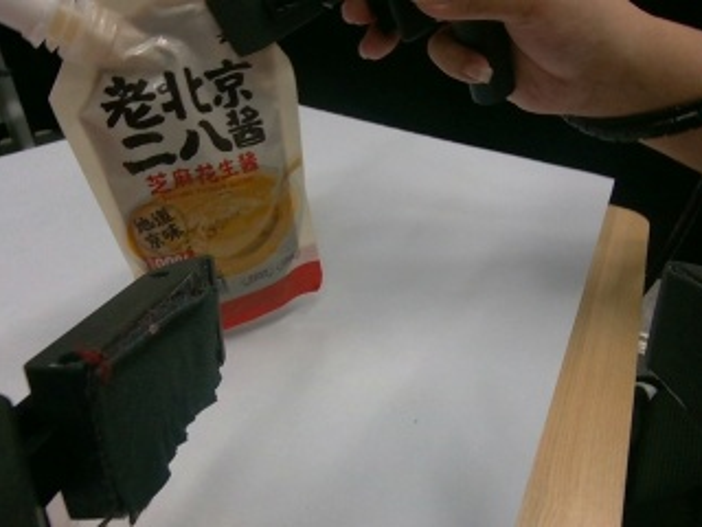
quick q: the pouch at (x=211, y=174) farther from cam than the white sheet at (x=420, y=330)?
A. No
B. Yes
A. No
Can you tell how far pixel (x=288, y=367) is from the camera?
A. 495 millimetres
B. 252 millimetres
B. 252 millimetres
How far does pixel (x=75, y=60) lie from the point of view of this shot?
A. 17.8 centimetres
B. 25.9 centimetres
A. 17.8 centimetres
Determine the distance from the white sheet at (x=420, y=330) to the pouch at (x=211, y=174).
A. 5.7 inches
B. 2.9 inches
A. 5.7 inches
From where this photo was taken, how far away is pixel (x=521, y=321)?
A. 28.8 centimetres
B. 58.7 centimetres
A. 28.8 centimetres
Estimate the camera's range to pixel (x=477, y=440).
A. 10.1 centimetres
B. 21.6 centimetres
B. 21.6 centimetres
